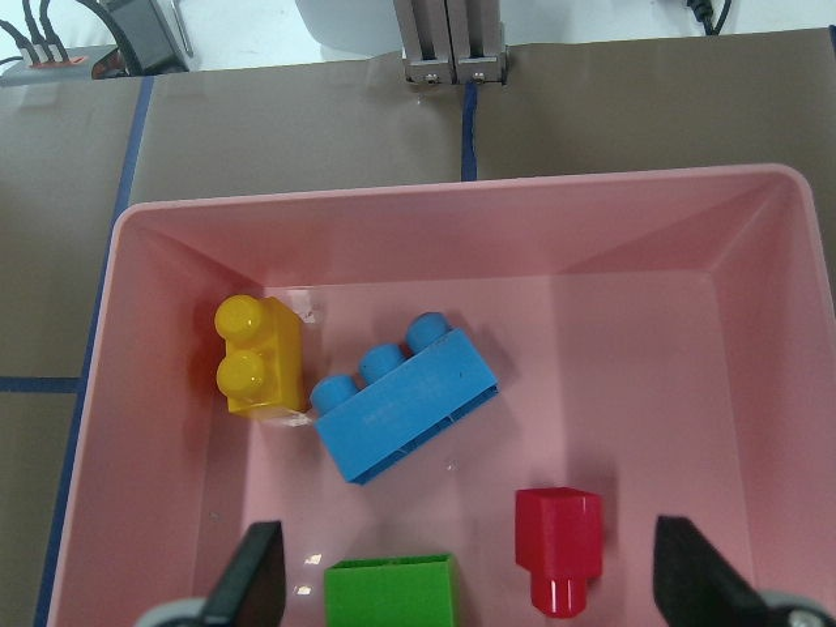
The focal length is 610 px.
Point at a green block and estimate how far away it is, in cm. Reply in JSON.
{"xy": [396, 591], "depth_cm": 30.1}
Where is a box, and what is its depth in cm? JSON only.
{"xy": [645, 312], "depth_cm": 35.2}
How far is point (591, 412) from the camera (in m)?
0.341
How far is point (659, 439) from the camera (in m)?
0.331
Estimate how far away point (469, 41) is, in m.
0.380
